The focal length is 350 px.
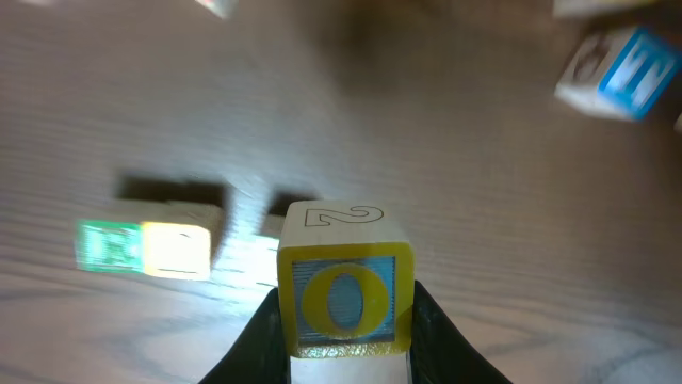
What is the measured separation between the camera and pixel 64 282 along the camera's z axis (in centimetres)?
20.7

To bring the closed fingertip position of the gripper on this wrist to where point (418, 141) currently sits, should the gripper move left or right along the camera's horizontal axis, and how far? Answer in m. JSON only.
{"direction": "right", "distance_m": 0.046}

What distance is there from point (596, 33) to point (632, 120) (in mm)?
57

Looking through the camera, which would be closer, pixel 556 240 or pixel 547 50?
pixel 547 50

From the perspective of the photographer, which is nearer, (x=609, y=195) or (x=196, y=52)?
(x=196, y=52)

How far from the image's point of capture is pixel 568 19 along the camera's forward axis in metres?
0.183

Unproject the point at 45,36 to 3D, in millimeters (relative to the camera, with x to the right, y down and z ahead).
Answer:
(-145, -76, 170)

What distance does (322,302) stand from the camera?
0.077 m

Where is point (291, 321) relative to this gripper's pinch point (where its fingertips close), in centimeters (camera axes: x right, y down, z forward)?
(-1.0, -0.6, -1.8)

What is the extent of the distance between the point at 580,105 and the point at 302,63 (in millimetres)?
156

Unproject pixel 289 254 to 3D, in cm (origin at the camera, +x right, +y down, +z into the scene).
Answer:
(-1.1, 1.4, 7.5)

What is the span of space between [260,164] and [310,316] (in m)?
0.130

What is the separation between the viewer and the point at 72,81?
0.577 feet

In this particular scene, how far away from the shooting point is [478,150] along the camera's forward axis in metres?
0.200

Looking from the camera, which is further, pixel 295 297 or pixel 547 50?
pixel 547 50

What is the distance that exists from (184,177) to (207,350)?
0.117 m

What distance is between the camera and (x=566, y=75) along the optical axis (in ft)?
0.626

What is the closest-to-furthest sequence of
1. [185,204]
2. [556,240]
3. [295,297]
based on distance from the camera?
[295,297]
[185,204]
[556,240]

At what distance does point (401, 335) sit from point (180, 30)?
17.7cm

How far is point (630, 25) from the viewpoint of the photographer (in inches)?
7.32

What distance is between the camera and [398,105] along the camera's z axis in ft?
0.623

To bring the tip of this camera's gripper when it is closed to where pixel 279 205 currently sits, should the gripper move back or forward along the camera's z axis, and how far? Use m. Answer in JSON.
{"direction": "forward", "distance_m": 0.107}

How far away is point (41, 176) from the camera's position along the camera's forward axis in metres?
0.188

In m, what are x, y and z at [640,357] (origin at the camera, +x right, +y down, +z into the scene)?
(0.223, 0.123, 0.253)

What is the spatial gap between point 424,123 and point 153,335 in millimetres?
214

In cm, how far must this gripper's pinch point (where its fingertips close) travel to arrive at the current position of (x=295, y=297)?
2.3

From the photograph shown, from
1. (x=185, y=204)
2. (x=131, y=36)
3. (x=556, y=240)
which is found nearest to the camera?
(x=131, y=36)
